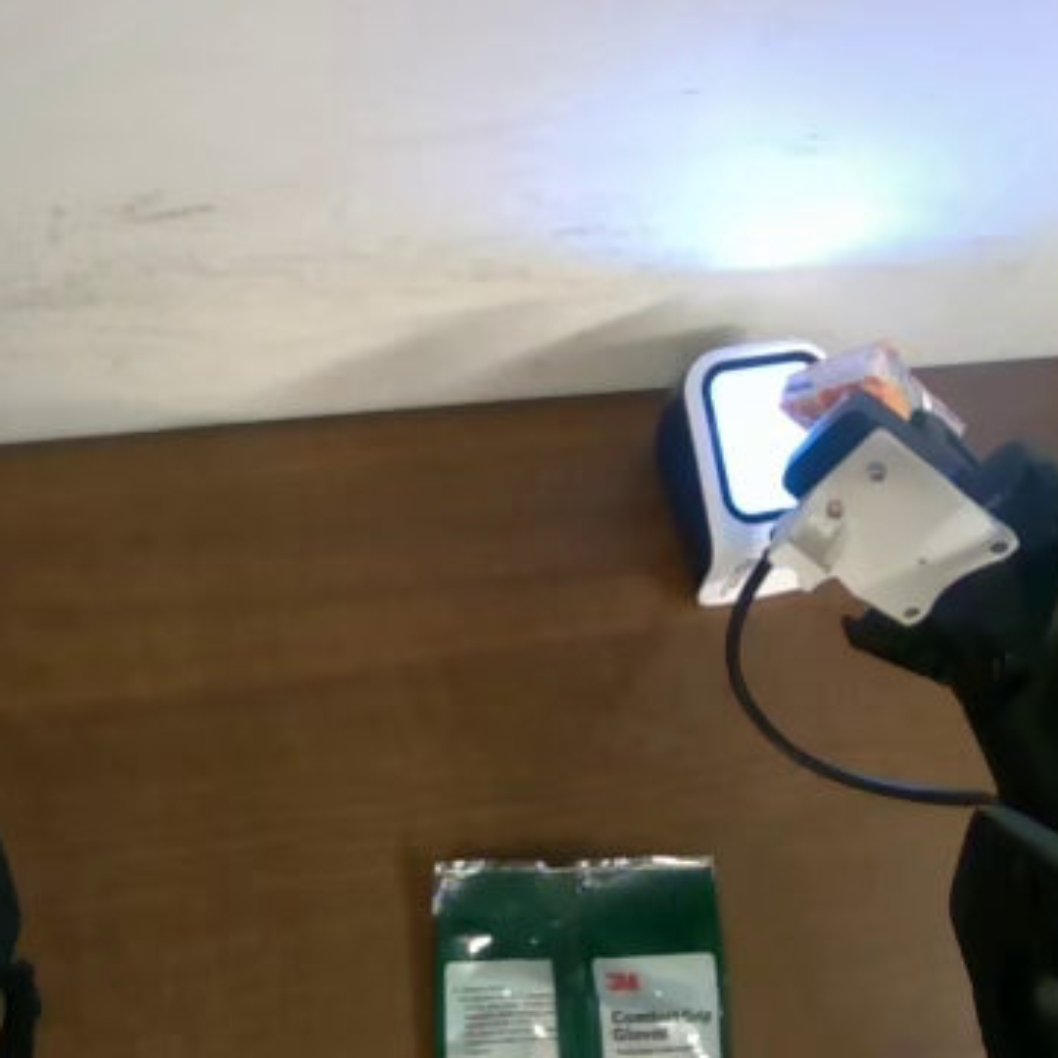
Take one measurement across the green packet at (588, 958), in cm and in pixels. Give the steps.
True size ≈ 13.7 cm
Opposite edges: (439, 958), (721, 958)
Size in pixels = 721 − 439 = 282 px
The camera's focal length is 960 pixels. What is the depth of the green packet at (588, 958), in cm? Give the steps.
Depth = focal length × true size ÷ size in pixels = 960 × 13.7 ÷ 282 = 46.6 cm
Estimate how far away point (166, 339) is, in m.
0.466
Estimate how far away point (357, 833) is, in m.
0.468
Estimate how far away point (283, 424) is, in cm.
55.1
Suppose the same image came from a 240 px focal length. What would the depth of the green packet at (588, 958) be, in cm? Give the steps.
Depth = focal length × true size ÷ size in pixels = 240 × 13.7 ÷ 282 = 11.7 cm
